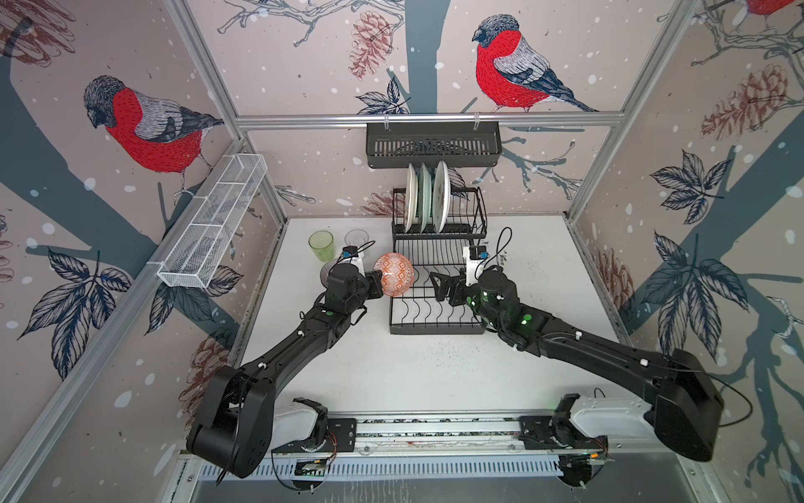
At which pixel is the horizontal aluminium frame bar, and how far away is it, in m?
(242, 120), 0.944 m
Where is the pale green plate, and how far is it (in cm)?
(424, 187), 77.9 cm
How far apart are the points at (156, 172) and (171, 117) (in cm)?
14.6
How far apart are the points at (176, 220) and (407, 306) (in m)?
0.64
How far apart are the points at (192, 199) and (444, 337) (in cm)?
77.7
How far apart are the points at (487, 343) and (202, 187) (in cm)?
90.2
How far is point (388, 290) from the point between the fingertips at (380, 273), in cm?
6.0
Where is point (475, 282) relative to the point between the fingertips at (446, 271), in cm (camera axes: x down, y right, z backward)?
1.6, 5.5, 8.9
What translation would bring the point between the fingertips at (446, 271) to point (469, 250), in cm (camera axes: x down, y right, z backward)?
-5.8, 4.0, 9.6
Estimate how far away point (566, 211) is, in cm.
126.3
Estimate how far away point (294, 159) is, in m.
1.08
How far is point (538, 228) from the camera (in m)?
1.21
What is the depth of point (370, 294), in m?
0.78
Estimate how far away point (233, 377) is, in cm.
43.5
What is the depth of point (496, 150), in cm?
94.2
